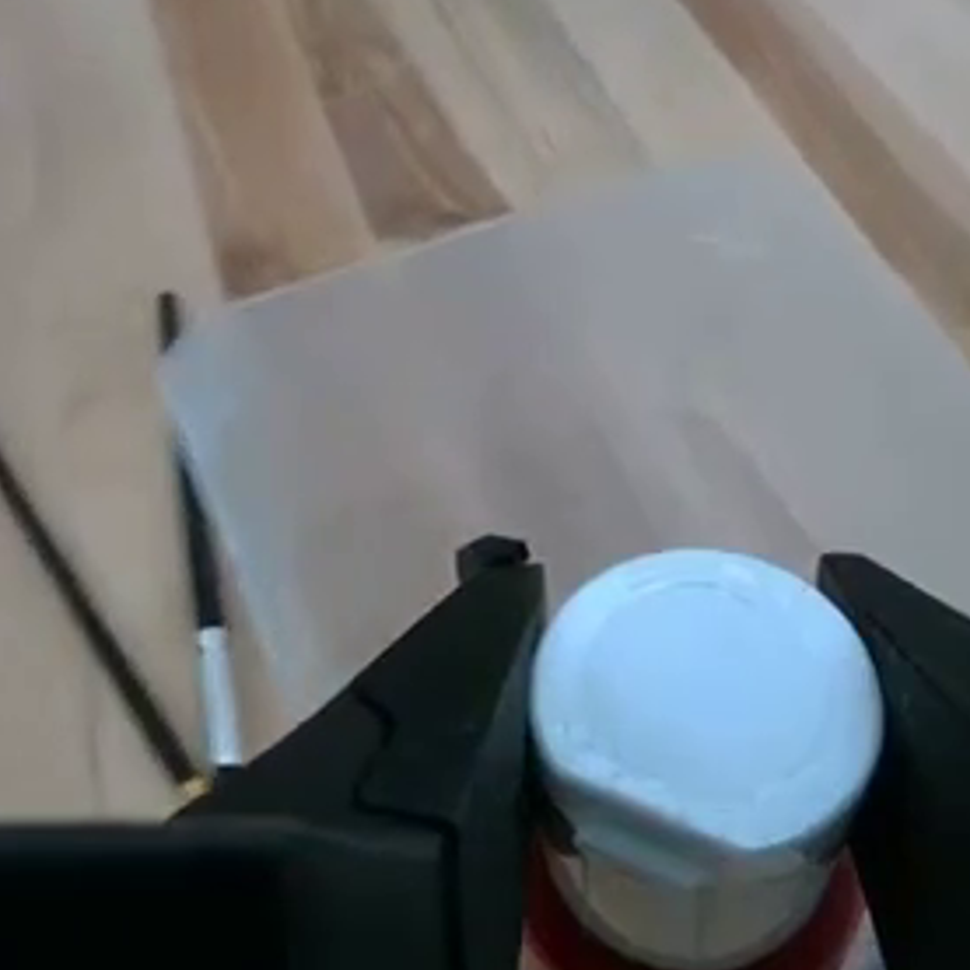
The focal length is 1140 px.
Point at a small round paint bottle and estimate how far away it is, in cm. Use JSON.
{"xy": [705, 695], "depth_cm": 8.2}
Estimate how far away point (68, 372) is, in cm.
28.4
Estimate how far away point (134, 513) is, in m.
0.258
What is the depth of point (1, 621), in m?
0.240
